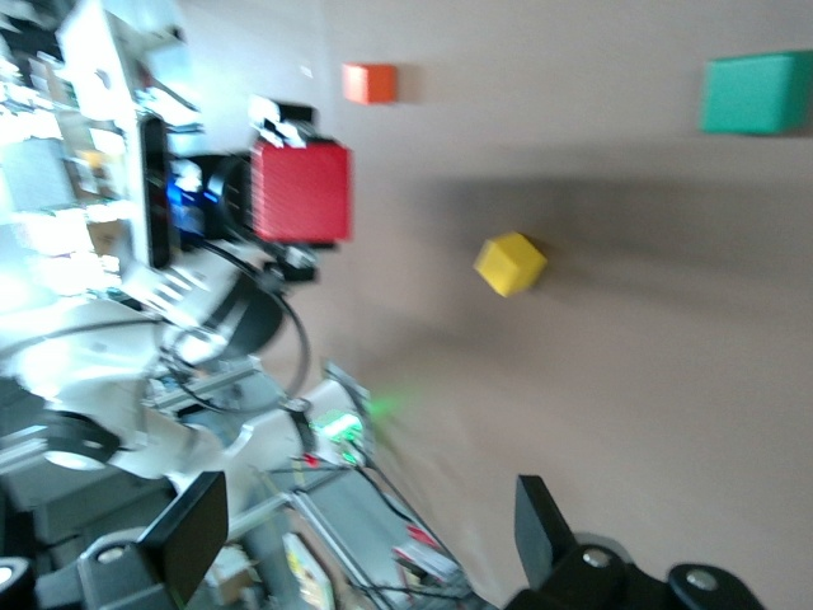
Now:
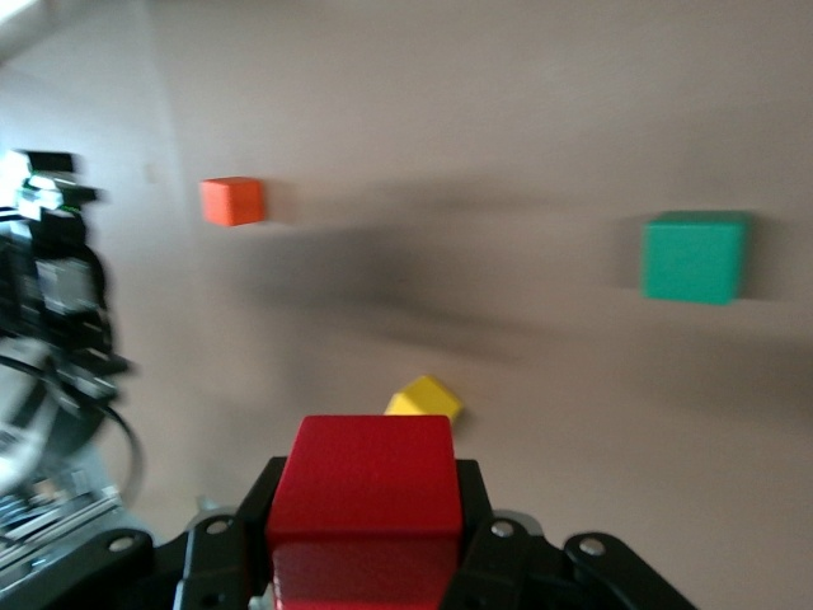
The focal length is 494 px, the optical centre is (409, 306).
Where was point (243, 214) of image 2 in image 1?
[377, 94]
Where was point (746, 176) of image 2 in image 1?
out of view
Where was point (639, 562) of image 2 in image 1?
on the gripper
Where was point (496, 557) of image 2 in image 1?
on the gripper
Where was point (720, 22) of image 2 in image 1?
out of view
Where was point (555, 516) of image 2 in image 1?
[615, 358]
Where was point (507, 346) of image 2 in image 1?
[588, 201]
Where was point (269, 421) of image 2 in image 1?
[385, 284]
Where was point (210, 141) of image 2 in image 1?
[354, 32]
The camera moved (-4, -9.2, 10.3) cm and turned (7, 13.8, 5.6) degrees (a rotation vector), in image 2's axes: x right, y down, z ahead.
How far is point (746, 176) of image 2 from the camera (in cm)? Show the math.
In image 1: out of view, so can't triangulate
Depth ≈ 30.4 cm
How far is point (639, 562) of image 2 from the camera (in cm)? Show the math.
In image 1: it moves with the camera, so can't triangulate
Depth ≈ 10.3 cm
